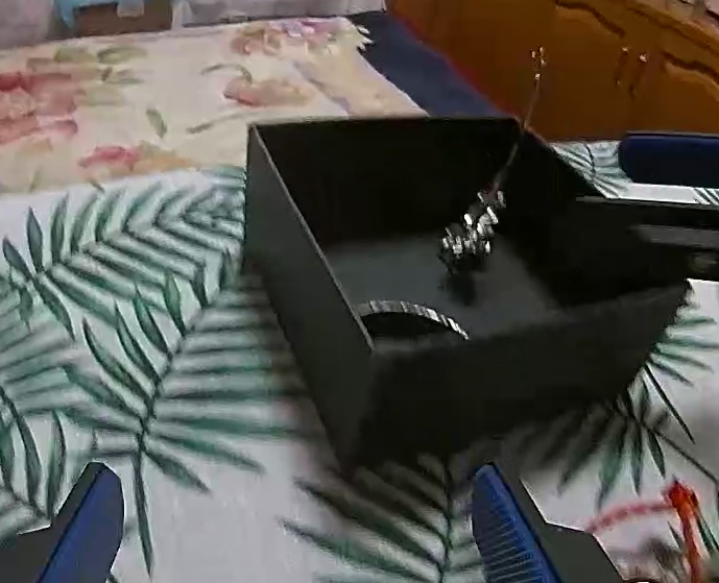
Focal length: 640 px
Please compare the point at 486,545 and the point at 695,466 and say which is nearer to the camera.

point at 486,545

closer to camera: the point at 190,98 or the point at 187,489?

point at 187,489

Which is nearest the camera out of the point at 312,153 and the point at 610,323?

point at 610,323

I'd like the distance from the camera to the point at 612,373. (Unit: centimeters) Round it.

22

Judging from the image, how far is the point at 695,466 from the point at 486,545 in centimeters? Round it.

16

